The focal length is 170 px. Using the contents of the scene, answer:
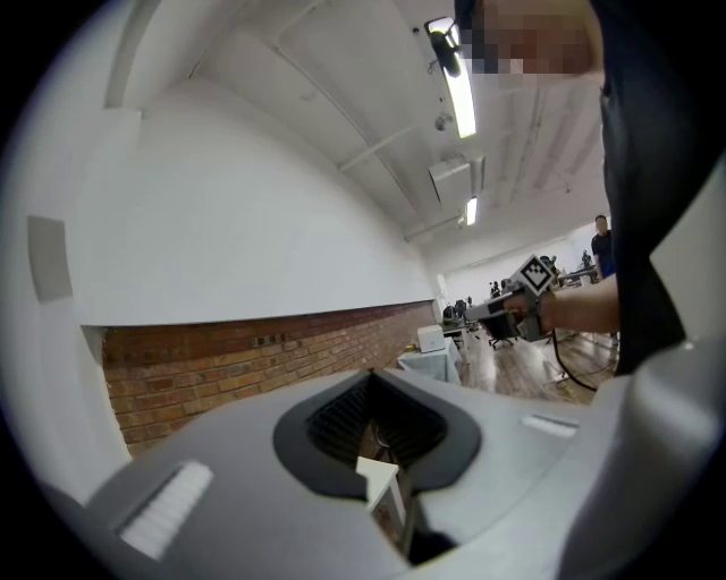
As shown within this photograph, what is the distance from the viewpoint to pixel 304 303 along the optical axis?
93.0 centimetres

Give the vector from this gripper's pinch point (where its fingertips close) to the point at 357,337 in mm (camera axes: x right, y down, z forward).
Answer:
(-82, 392, 1394)

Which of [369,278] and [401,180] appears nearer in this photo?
[369,278]

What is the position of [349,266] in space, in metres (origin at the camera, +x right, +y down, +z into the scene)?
(-0.138, -0.181, 1.437)

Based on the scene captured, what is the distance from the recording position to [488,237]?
4.034 m

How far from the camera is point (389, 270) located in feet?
7.328

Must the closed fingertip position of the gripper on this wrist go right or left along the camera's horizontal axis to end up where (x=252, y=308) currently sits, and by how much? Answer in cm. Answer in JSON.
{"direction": "left", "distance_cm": 50.6}

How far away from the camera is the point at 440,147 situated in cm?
186.7

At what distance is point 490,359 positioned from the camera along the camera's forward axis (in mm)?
2614

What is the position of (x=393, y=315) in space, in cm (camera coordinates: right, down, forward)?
(36.7, 37.8, 228.8)

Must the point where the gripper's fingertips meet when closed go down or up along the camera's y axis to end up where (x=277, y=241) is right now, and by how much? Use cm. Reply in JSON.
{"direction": "up", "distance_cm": 31.0}

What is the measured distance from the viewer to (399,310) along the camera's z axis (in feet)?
8.385

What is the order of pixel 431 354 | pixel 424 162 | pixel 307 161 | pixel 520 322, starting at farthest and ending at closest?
pixel 424 162, pixel 431 354, pixel 307 161, pixel 520 322

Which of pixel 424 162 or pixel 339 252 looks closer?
pixel 339 252

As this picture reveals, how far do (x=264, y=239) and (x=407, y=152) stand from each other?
87.70 inches

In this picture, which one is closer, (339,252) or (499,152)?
(339,252)

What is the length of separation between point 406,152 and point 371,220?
3.538ft

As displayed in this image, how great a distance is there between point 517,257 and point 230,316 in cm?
635.7

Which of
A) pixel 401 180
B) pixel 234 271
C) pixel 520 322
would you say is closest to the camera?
pixel 520 322

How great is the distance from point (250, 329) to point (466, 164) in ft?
8.865

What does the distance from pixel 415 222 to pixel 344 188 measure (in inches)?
91.22

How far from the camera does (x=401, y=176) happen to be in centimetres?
235.6

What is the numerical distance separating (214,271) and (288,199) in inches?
27.57

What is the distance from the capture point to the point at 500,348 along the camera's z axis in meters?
2.934

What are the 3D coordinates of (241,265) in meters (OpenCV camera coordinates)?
(-0.560, -0.100, 0.661)

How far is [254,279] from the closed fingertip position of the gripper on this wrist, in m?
0.799

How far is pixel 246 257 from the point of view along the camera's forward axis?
2.272ft
